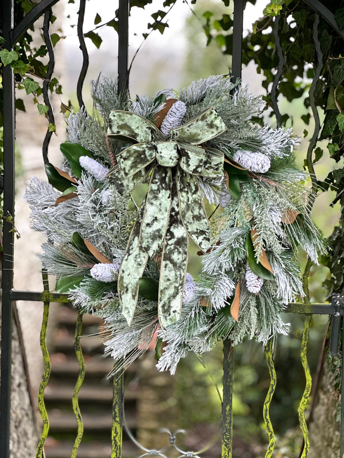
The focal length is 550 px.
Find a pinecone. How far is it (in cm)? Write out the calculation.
Pixel: (252, 161)
Edges: (234, 155), (269, 166)
Size in pixels = √((269 − 234)² + (166 − 155)²) = 37 px
Actual size ≈ 8.4 cm
Distance = focal length × actual size / size in pixels = 550 × 8.4 / 37 = 124.9 cm
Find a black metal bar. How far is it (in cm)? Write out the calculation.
Pixel: (46, 81)
Edges: (45, 163), (49, 9)
Size in pixels = √((49 − 45)² + (163 − 9)²) = 154 px
Actual size ≈ 40.4 cm
Distance = focal length × actual size / size in pixels = 550 × 40.4 / 154 = 144.3 cm
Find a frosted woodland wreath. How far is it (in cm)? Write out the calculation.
Pixel: (172, 215)
Edges: (73, 114), (286, 330)
Size in pixels = √((286 − 73)² + (330 − 114)²) = 303 px
Actual size ≈ 70.5 cm
Distance = focal length × actual size / size in pixels = 550 × 70.5 / 303 = 128.0 cm
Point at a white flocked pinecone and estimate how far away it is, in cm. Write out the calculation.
Pixel: (173, 118)
Edges: (163, 133), (183, 101)
Size in pixels = √((183 − 163)² + (133 − 101)²) = 38 px
Actual size ≈ 8.6 cm
Distance = focal length × actual size / size in pixels = 550 × 8.6 / 38 = 124.5 cm
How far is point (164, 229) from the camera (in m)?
1.25
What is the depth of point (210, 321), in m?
1.31
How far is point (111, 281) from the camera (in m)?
1.31
